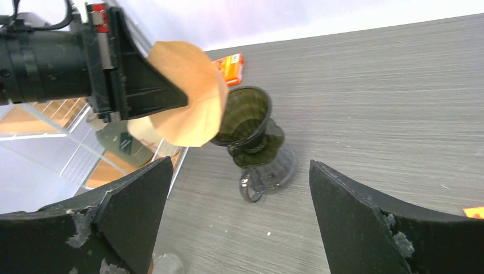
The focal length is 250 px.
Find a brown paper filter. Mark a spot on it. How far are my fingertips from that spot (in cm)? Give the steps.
Where the fingertips would meet: at (238, 165), depth ≈ 14.9 cm
Brown paper filter: at (187, 125), depth ≈ 28.1 cm
Forward = object depth - fingertip depth = 28.1 - 14.9 = 13.2 cm
Right of the fingertips ≈ -6.1 cm
Down from the fingertips ≈ -3.1 cm
Straight-line distance = √(forward² + right² + down²) = √(13.2² + (-6.1)² + (-3.1)²) = 14.9 cm
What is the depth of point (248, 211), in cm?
44.8
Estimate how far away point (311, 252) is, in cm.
36.9
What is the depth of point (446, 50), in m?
0.467
